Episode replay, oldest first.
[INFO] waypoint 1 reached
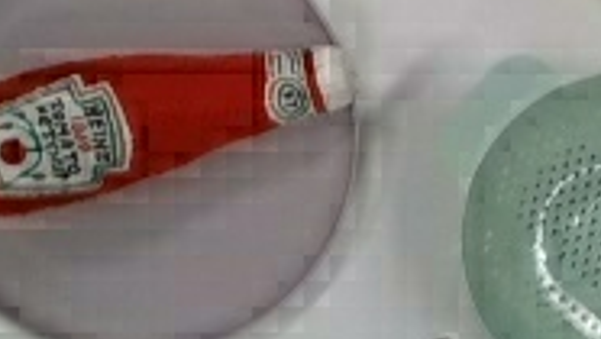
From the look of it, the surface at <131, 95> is fifty-three centimetres from the camera.
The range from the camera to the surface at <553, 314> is fifty-three centimetres.
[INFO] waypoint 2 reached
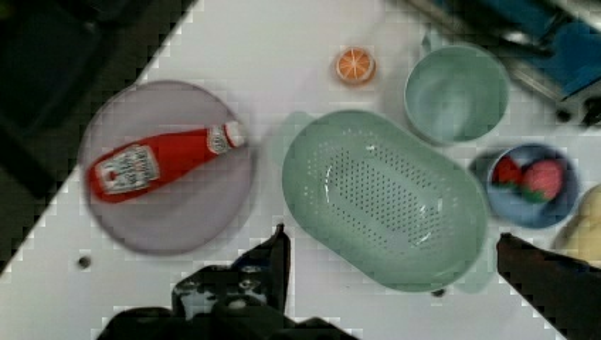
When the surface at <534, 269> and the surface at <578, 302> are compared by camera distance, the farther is the surface at <534, 269>.
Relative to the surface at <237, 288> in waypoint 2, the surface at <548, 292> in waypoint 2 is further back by three centimetres.
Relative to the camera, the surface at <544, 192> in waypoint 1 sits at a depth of fifty-three centimetres.
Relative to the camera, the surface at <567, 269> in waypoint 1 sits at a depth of fifty-three centimetres.
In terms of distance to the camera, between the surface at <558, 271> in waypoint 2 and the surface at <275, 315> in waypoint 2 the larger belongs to the surface at <558, 271> in waypoint 2.
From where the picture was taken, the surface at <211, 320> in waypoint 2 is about ten centimetres away.
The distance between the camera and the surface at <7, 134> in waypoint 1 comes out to fifty-three centimetres.
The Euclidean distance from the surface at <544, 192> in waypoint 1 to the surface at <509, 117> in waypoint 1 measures six centimetres.
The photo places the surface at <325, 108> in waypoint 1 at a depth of fifty-five centimetres.
